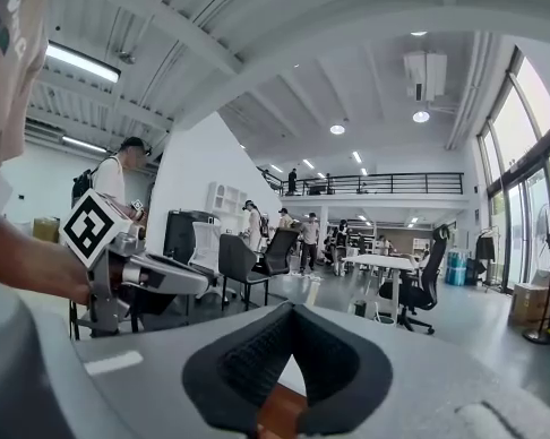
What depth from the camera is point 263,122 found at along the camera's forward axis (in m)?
7.000

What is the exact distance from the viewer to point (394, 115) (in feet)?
15.325

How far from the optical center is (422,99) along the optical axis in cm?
310.2

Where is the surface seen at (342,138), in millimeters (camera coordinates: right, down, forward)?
(2686, -3325, 6303)

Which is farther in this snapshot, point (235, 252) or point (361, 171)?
point (361, 171)

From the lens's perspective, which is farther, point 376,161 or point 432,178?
point 376,161

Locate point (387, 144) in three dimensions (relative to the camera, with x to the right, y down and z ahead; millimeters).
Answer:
(4146, -2861, 5340)

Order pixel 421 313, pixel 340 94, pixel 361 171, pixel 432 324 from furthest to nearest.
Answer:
pixel 361 171 > pixel 340 94 > pixel 421 313 > pixel 432 324

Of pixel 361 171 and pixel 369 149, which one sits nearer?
pixel 369 149

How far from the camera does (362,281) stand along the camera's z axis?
3566mm

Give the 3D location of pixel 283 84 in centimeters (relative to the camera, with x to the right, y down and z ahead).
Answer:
(19.7, -461.3, 500.3)

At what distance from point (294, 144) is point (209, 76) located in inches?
244.54

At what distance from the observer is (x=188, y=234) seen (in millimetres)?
2120

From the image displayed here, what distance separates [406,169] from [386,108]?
2.323 meters

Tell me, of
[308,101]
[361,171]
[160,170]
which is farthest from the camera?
[361,171]

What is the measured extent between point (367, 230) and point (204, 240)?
6291 millimetres

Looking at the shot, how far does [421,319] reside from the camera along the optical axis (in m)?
1.476

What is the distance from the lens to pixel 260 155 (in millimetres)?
8122

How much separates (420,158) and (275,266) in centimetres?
657.9

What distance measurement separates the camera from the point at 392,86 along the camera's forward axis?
360.6cm

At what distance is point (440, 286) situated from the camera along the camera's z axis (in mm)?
2908

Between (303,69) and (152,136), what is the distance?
15.160 ft

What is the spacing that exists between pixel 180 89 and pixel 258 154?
257.53 inches
